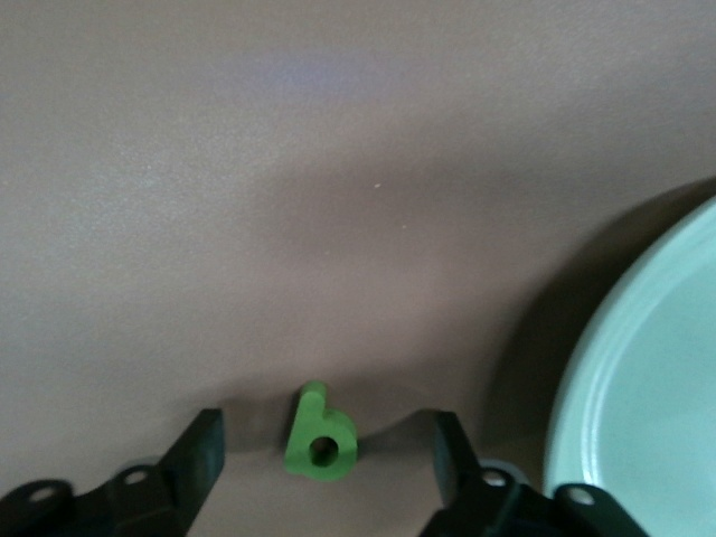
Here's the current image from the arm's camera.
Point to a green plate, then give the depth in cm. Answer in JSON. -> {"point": [649, 403], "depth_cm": 14.7}
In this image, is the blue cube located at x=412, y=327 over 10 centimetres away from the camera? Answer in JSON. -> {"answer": null}
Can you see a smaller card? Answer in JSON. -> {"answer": false}
